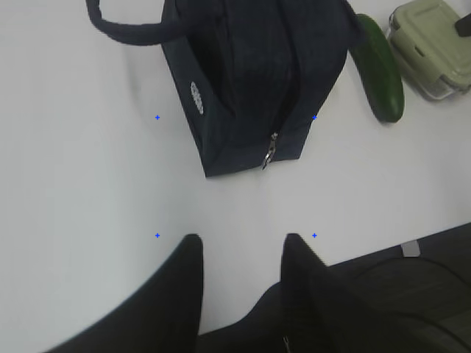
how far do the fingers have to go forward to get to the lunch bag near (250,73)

About 17.9 centimetres.

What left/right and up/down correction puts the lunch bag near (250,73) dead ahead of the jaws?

That's 0.7 centimetres to the right and 4.2 centimetres up.

